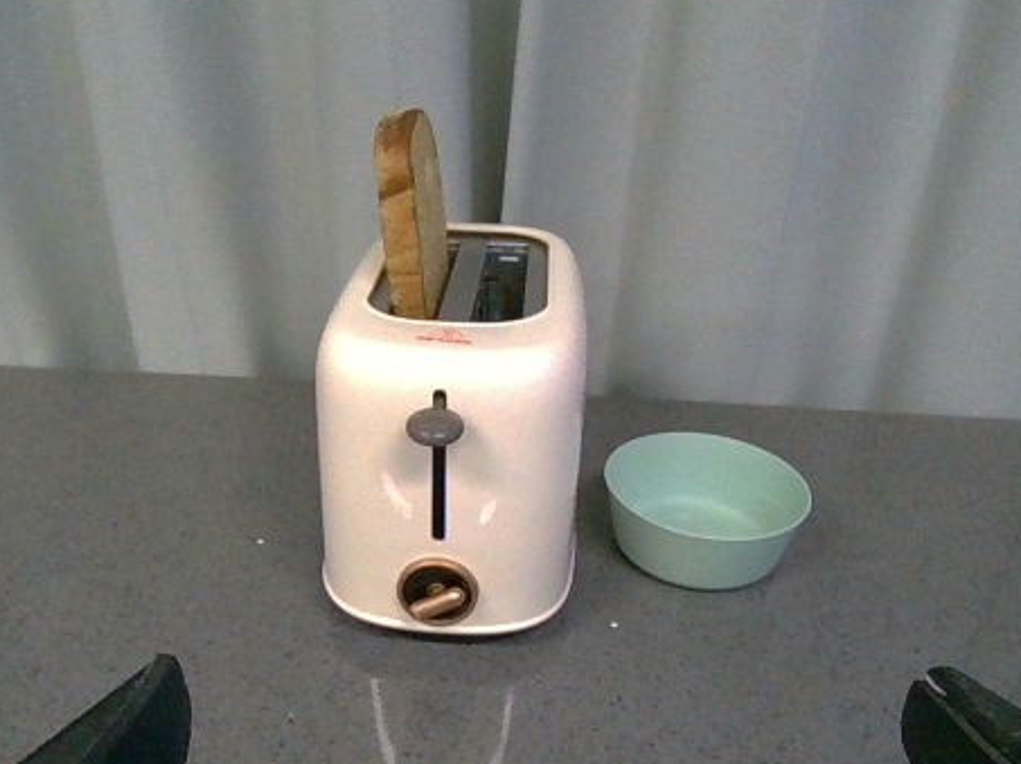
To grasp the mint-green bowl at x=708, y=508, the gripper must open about 12 centimeters.
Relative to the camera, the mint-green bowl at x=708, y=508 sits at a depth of 58 centimeters.
